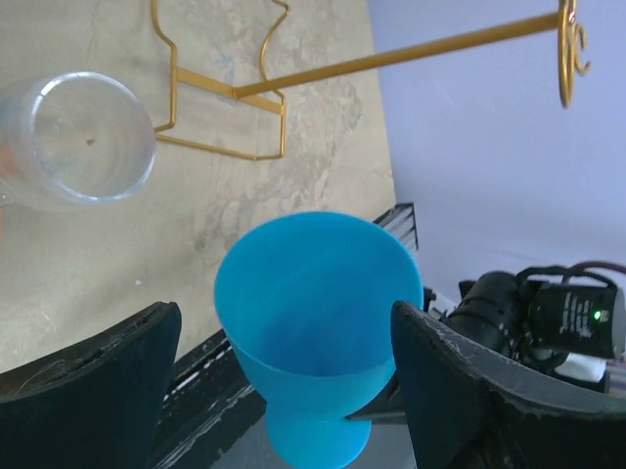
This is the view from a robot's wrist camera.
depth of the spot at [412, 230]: 84.4 cm
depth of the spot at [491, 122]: 68.2 cm
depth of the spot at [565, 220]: 67.6 cm
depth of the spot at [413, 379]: 11.9 cm
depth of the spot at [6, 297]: 31.1 cm
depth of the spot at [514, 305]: 36.0 cm
